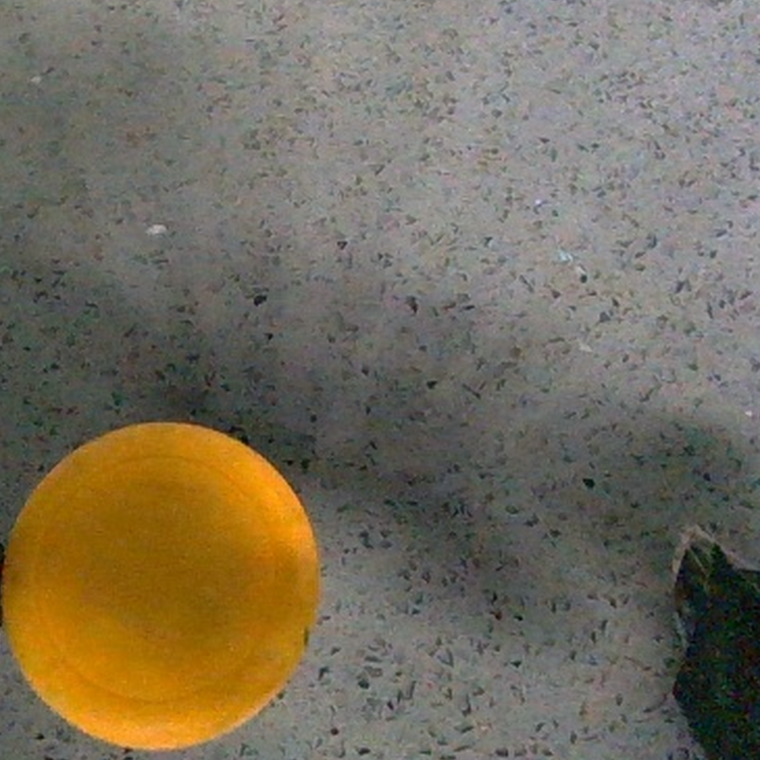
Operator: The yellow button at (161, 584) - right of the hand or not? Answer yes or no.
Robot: No
